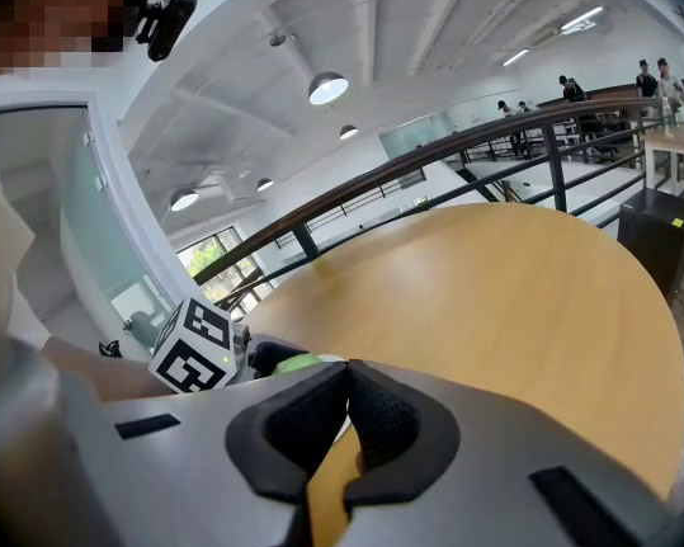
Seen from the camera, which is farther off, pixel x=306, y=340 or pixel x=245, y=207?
Comparing pixel x=245, y=207 and pixel x=306, y=340, the more distant object is pixel x=245, y=207.
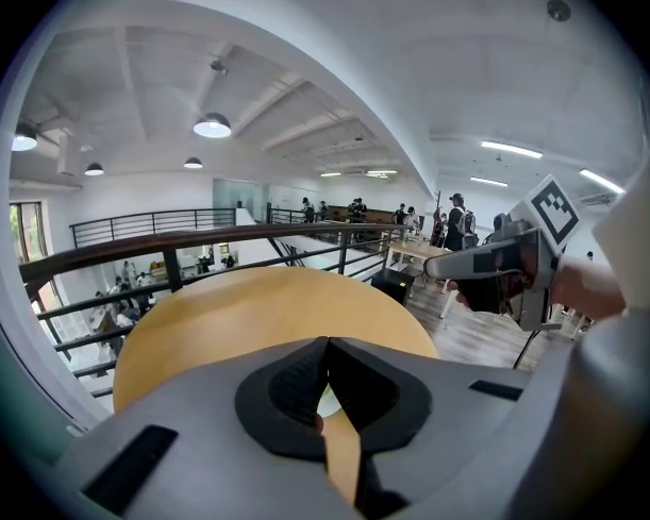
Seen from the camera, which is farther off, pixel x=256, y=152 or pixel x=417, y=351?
Comparing pixel x=417, y=351 and pixel x=256, y=152, the more distant object is pixel x=256, y=152.
